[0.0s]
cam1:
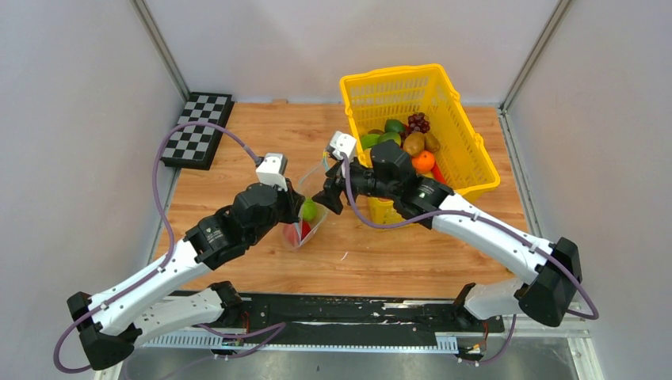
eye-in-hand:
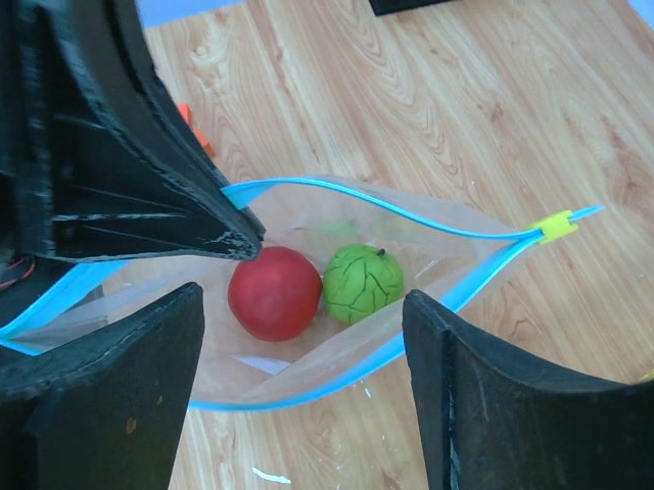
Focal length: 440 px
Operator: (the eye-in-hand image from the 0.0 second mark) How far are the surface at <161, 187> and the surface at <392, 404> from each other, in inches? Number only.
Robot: 12.1
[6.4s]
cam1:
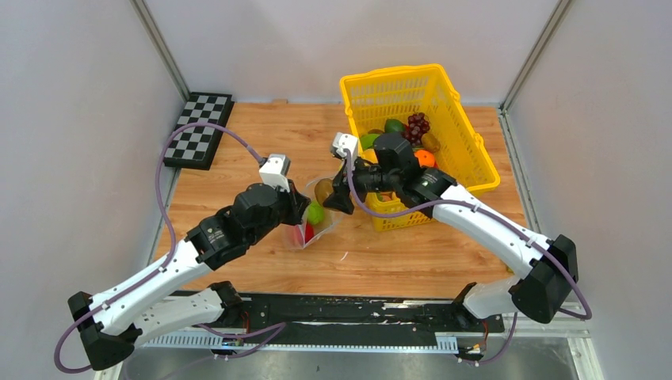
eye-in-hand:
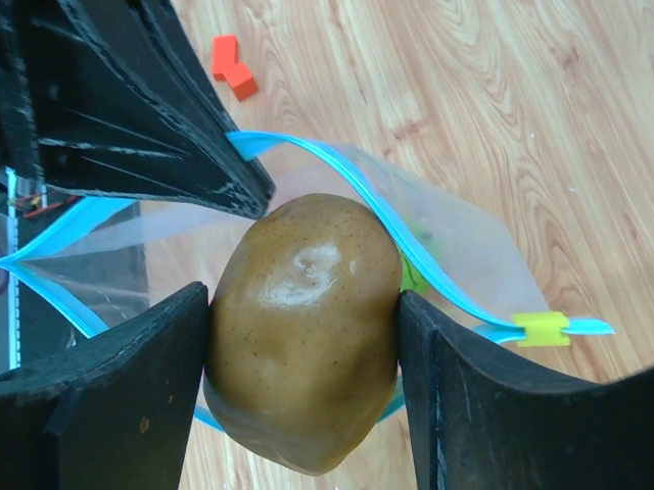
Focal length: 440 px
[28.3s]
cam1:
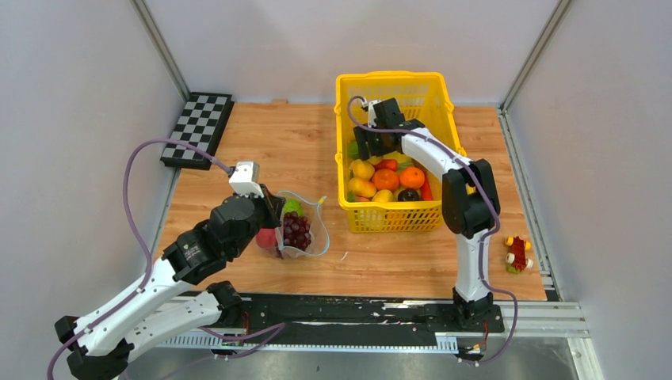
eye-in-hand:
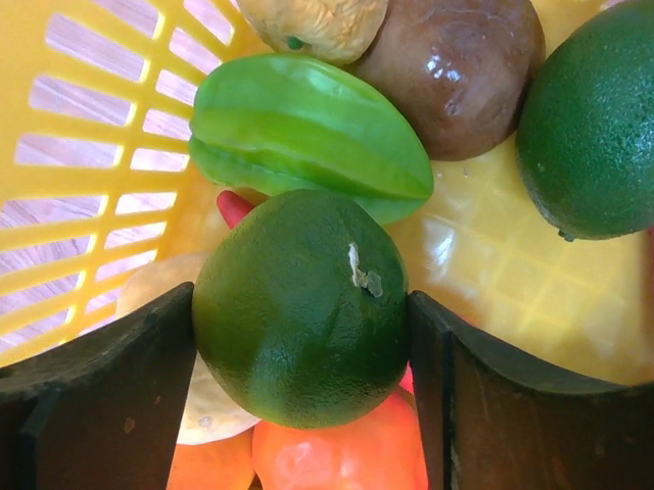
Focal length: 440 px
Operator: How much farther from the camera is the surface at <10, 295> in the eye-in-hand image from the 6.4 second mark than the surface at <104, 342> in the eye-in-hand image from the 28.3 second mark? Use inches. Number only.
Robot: 13.1
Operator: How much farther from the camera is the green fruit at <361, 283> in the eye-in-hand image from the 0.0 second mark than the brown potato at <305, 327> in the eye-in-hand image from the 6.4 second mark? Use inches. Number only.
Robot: 9.1
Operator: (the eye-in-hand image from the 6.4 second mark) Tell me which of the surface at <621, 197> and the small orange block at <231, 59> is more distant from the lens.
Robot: small orange block at <231, 59>
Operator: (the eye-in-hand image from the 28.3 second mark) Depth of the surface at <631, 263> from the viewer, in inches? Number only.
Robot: 7.9
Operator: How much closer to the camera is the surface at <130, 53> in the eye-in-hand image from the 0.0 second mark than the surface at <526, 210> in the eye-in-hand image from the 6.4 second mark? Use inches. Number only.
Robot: 10.8
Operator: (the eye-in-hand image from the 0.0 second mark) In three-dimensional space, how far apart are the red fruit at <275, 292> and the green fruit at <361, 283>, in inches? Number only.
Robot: 2.7
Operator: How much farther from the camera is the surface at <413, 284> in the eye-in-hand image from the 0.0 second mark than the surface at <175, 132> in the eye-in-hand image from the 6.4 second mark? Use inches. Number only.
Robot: 11.1
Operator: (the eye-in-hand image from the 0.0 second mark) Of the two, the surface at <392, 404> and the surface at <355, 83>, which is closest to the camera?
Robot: surface at <392, 404>
